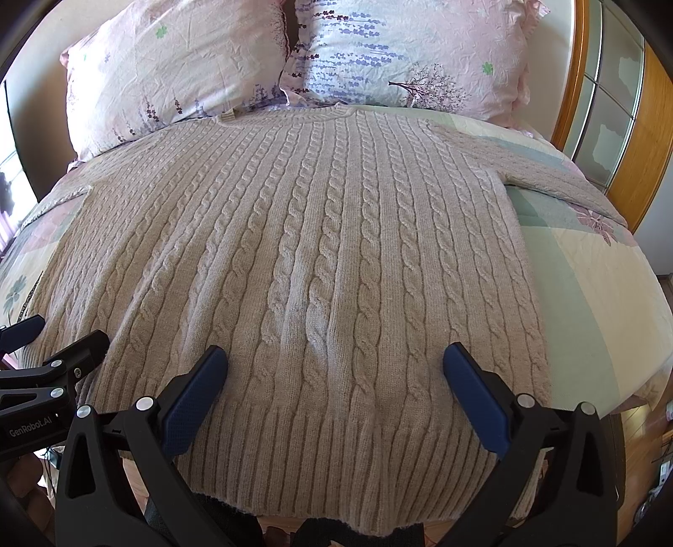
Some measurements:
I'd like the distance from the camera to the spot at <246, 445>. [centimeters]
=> 8.5
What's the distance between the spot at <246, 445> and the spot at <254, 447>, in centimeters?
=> 0.4
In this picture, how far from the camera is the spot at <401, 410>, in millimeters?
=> 96
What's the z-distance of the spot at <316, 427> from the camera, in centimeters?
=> 9.2
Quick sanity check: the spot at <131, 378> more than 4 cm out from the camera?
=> Yes.
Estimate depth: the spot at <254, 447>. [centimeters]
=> 8.5
